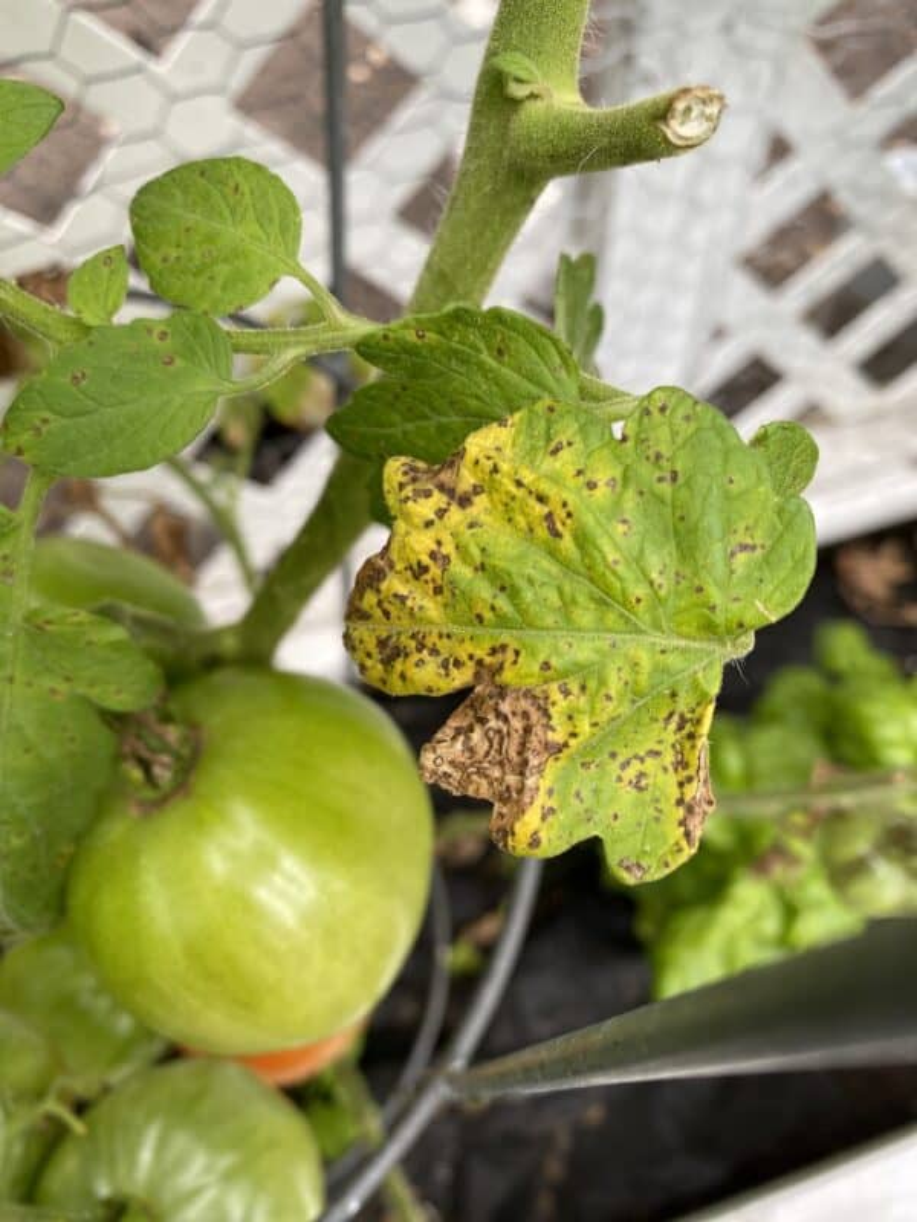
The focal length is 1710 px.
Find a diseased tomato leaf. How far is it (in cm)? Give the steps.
Pixel: (581, 617)
Opposite edges: (508, 846), (654, 393)
Apparent size = sqrt((654 - 508)^2 + (846 - 393)^2) = 476 px
True size: about 6.8 cm
Depth = focal length * true size / apparent size = 1710 * 6.8 / 476 = 24.4 cm
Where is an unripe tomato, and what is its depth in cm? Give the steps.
Pixel: (262, 869)
Opposite edges: (164, 1031), (366, 701)
Apparent size = sqrt((366 - 164)^2 + (1031 - 701)^2) = 387 px
True size: about 7.7 cm
Depth = focal length * true size / apparent size = 1710 * 7.7 / 387 = 34.0 cm
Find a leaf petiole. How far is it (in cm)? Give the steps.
Pixel: (301, 338)
Opposite edges: (230, 342), (378, 329)
Apparent size = sqrt((378 - 230)^2 + (342 - 329)^2) = 149 px
True size: about 2.3 cm
Depth = focal length * true size / apparent size = 1710 * 2.3 / 149 = 26.4 cm
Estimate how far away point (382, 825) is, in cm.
34.8
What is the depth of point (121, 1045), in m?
0.410
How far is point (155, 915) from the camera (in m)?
0.328
